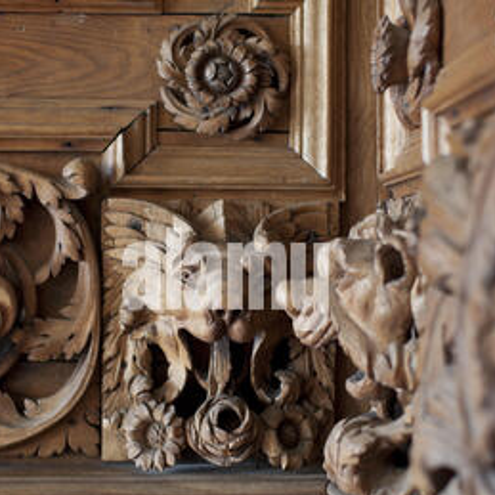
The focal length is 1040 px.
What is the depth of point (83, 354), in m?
0.84
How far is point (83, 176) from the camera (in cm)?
82.8
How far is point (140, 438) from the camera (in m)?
0.82
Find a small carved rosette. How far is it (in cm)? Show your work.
Location: (222, 77)
Endpoints: (161, 54), (283, 100)
Size in pixels = √((283 − 161)² + (100 − 54)²) = 130 px
Real size ≈ 10.5 cm
Distance = focal length × real size / size in pixels = 1040 × 10.5 / 130 = 84.0 cm
